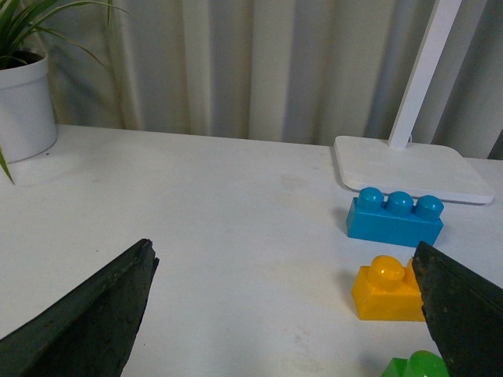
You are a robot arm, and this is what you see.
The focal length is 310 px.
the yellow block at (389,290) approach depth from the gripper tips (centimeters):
10.7
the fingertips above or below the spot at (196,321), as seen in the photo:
above
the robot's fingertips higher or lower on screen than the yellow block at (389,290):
higher
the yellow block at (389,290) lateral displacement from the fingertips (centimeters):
right by 10.6
